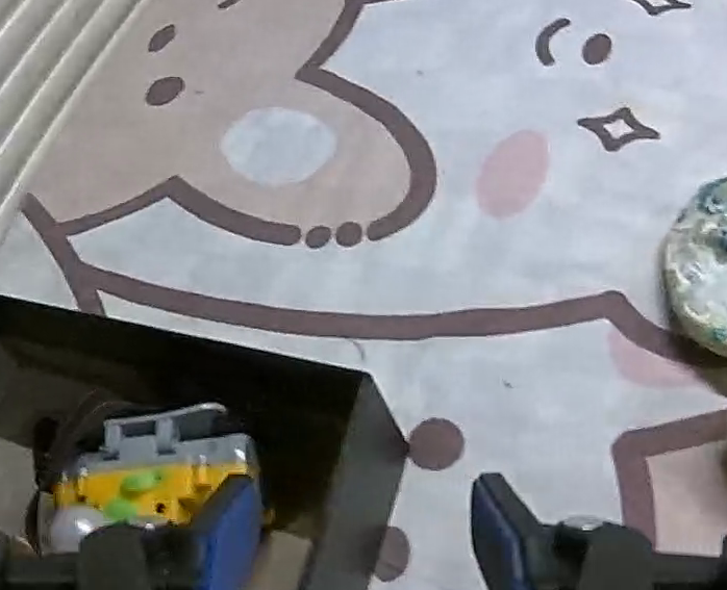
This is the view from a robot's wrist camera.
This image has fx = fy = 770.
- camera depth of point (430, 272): 0.320 m
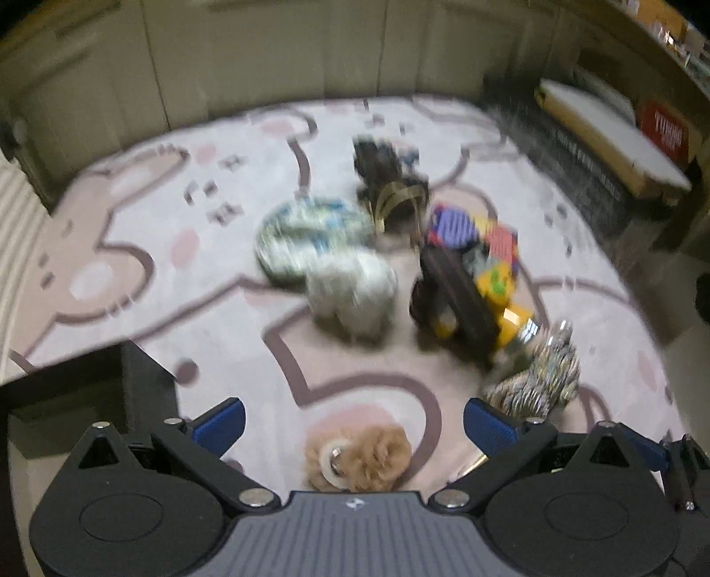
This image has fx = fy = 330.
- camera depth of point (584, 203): 0.347 m
